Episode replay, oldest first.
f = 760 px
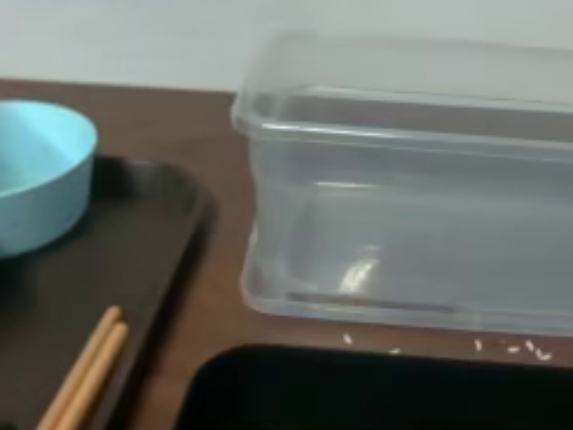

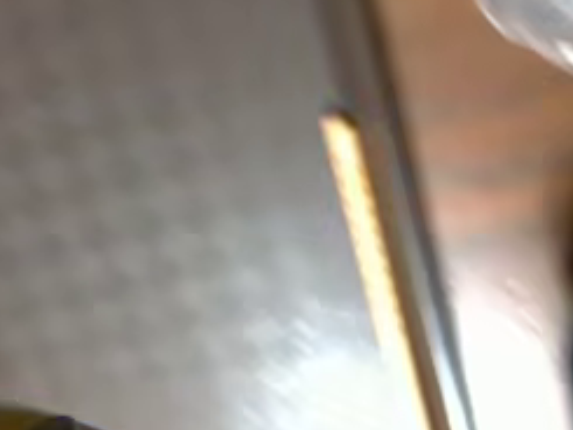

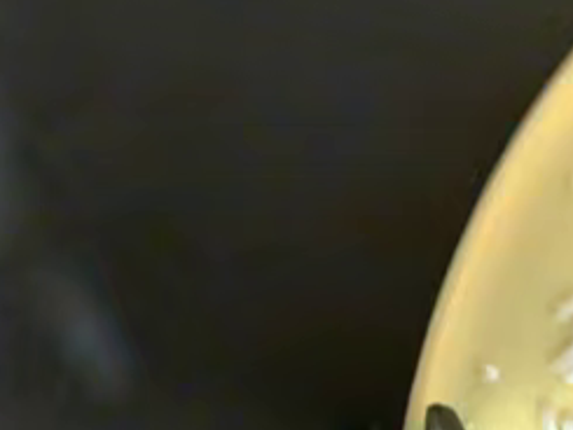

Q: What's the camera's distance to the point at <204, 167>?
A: 9.7 centimeters
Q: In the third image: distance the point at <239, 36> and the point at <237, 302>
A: 3.4 centimeters
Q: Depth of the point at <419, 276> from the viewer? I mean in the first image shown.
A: 40.4 centimeters
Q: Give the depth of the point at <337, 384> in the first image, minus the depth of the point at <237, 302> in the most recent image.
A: 20.7 centimeters
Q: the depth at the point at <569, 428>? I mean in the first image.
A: 29.5 centimeters
